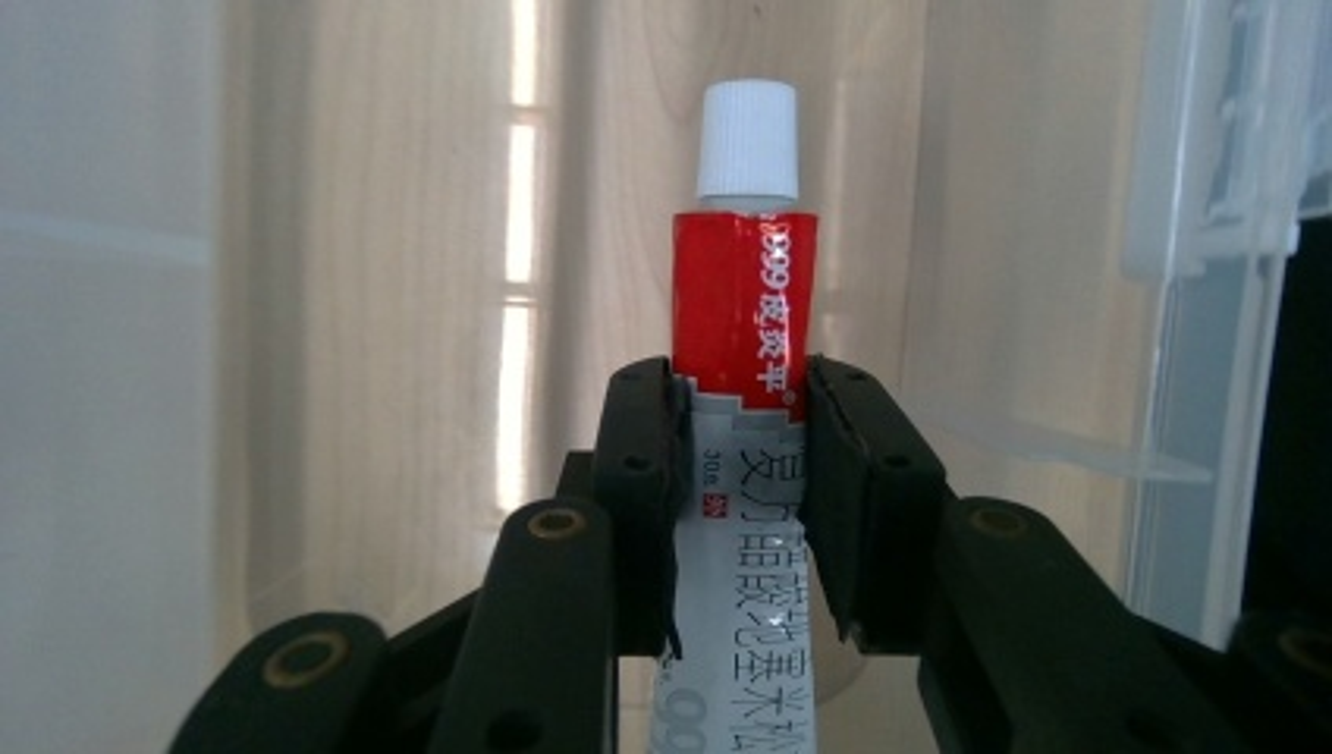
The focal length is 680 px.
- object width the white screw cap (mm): 13
